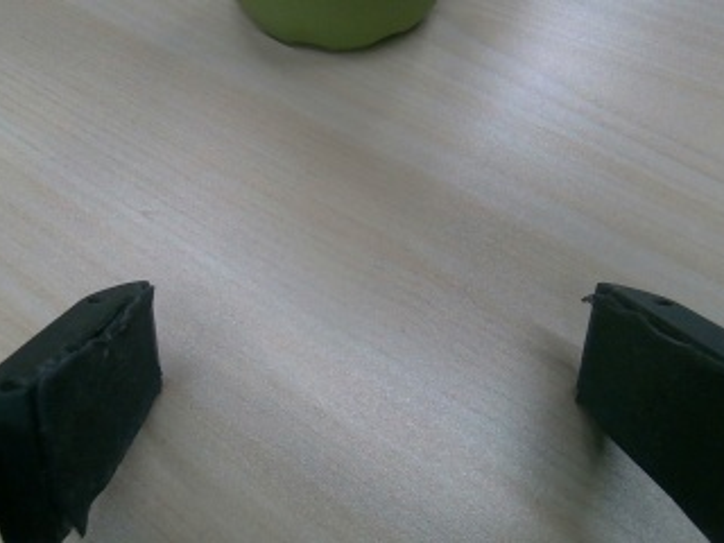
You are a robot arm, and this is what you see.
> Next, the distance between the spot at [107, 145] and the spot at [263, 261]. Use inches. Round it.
2
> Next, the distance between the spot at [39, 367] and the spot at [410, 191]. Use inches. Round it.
4
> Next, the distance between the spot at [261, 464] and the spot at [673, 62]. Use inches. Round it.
6
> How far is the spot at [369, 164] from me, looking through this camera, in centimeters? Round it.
13
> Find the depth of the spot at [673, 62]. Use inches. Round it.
6
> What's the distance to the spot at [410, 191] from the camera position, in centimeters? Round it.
13
